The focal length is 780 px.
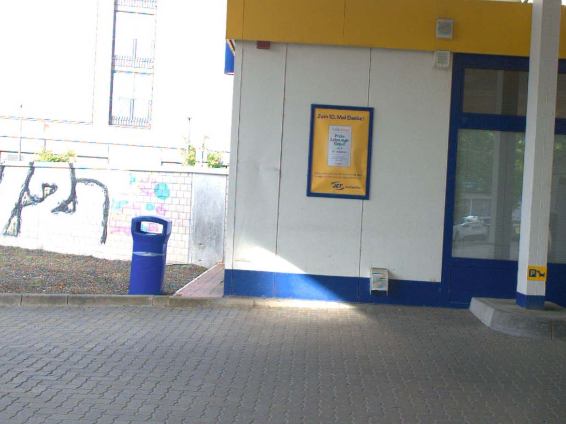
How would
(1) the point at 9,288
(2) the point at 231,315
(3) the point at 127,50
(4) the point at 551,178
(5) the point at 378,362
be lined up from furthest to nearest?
(3) the point at 127,50 → (1) the point at 9,288 → (2) the point at 231,315 → (4) the point at 551,178 → (5) the point at 378,362

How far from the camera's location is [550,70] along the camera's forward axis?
8242 millimetres

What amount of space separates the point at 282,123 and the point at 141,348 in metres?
3.27

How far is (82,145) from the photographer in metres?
39.3

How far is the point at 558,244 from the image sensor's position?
30.3 ft

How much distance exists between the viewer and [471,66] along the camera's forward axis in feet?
30.2

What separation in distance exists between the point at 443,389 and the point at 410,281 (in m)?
3.25

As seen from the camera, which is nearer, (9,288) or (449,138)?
(449,138)

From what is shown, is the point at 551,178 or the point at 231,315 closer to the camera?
the point at 551,178

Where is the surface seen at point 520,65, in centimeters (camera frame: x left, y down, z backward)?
(-282, -166, -917)

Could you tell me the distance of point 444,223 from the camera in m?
9.22

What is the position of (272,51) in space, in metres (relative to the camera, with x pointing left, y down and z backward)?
(0.12, -1.80, -9.19)

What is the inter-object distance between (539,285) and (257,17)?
14.1 feet

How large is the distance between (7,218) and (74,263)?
4121 millimetres

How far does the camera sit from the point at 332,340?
748 centimetres

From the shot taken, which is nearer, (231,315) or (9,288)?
(231,315)

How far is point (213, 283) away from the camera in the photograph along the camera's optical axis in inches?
422

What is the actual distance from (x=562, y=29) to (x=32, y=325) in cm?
661

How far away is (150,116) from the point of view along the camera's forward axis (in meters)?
40.0

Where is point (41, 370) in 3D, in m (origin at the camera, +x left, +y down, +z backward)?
(1.93, 1.22, -6.33)

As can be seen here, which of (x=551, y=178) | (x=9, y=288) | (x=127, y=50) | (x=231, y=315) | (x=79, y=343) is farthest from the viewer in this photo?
(x=127, y=50)

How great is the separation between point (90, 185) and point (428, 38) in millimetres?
8917

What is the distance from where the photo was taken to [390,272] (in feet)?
30.0
